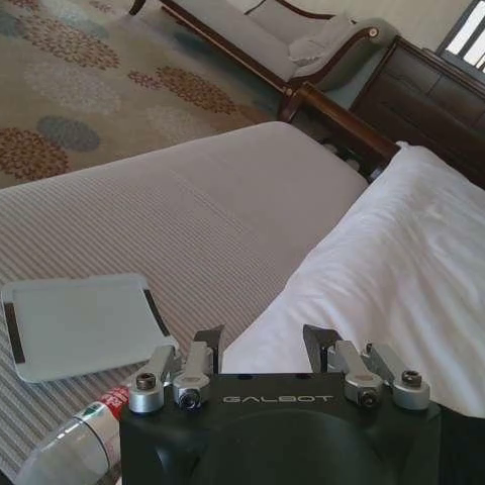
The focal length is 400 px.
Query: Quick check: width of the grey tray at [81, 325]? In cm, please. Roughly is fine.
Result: 19 centimeters.
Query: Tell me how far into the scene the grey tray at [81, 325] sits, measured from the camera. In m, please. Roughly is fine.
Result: 0.50 meters.
